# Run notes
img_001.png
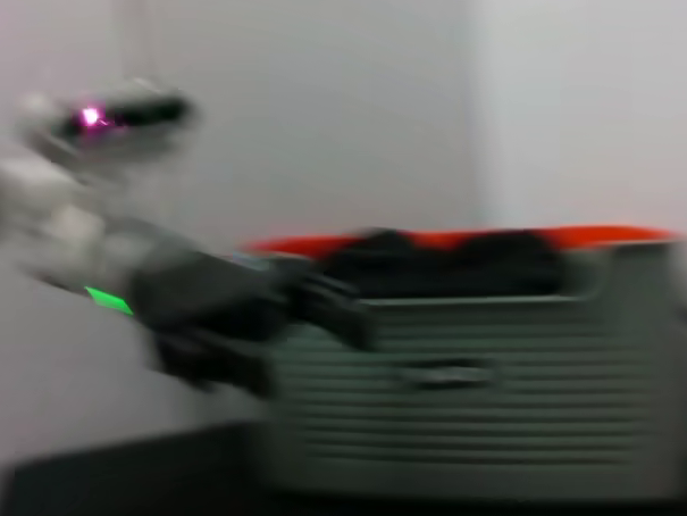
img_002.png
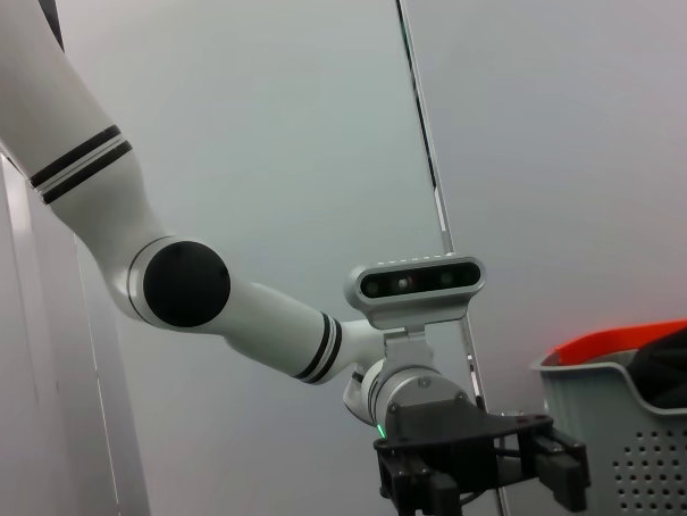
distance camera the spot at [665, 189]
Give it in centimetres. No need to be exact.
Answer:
~72 cm.
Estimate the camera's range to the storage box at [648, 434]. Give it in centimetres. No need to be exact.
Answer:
~48 cm.
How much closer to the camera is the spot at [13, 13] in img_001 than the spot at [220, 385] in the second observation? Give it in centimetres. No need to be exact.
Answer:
14 cm.
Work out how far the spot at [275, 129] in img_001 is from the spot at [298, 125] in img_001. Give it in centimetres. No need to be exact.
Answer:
~3 cm.
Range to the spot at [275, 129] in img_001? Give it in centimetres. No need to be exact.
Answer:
~74 cm.
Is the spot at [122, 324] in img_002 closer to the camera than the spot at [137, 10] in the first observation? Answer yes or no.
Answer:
No.
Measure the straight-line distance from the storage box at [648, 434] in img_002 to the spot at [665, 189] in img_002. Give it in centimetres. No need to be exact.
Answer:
~33 cm.
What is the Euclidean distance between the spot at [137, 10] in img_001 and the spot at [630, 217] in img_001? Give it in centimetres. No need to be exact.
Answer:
~52 cm.
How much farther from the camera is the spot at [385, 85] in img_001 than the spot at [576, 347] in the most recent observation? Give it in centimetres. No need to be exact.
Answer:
13 cm.
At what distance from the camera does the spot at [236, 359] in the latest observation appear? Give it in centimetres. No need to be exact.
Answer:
~77 cm.
